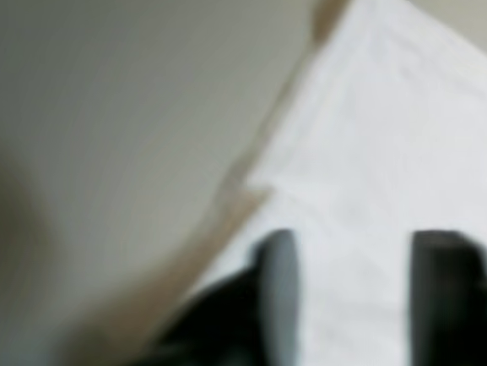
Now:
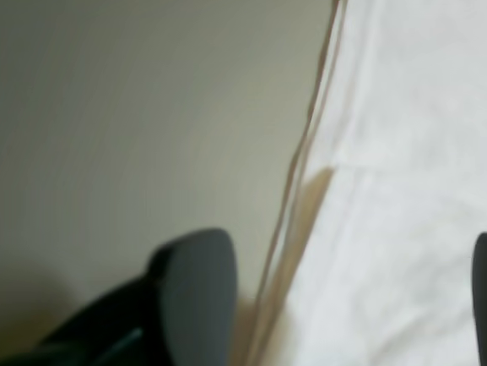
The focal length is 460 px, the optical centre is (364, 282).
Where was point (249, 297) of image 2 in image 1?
out of view
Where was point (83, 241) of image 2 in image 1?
out of view
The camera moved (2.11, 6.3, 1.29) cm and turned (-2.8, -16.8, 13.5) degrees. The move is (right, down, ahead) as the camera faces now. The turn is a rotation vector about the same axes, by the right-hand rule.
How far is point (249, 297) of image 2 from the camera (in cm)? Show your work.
Match in image 1: out of view, so can't triangulate
Depth ≈ 20.2 cm
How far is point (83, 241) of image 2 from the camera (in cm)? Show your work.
Match in image 1: out of view, so can't triangulate
Depth ≈ 20.8 cm
